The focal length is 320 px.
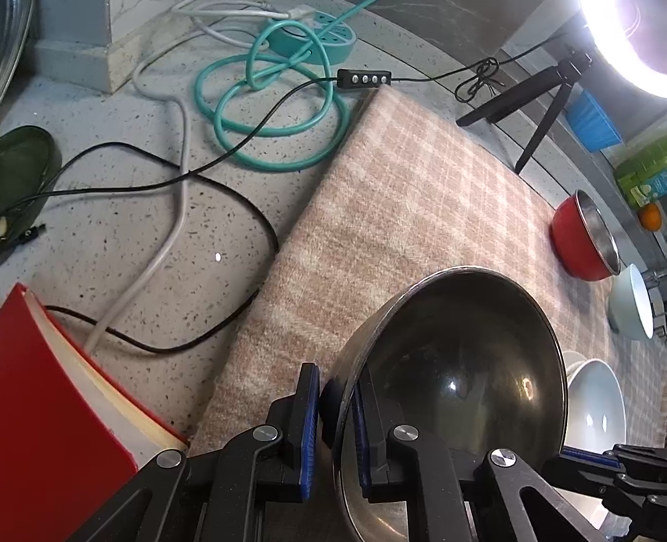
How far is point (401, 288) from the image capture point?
20.4 cm

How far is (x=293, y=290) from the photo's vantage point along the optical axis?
0.575ft

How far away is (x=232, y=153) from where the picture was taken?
222mm

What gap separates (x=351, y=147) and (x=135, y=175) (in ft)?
0.536

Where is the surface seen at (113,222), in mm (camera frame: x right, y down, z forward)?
(-152, -36, 178)

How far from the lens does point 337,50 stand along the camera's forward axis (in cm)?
30.1

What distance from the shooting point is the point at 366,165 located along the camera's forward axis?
22.4 cm

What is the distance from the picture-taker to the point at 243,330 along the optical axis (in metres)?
0.158

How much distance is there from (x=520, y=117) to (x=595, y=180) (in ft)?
0.660

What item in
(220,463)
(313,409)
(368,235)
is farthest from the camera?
(368,235)

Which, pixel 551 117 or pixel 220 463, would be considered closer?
pixel 220 463

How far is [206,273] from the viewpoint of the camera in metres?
0.191

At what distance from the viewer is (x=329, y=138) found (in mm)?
270

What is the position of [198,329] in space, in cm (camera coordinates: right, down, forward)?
(-8.2, 3.5, 17.7)

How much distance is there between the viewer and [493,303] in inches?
5.90

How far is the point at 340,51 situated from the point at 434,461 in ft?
1.283

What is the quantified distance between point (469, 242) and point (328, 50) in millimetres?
260

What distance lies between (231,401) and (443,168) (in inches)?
9.82

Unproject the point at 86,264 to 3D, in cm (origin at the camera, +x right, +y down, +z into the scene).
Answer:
(-16.3, -0.7, 16.2)

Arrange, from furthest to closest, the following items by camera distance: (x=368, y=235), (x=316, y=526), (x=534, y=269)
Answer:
(x=534, y=269)
(x=368, y=235)
(x=316, y=526)

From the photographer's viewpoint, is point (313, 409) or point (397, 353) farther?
point (397, 353)

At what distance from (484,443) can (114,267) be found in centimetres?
25.1

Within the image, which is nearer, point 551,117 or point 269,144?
point 269,144
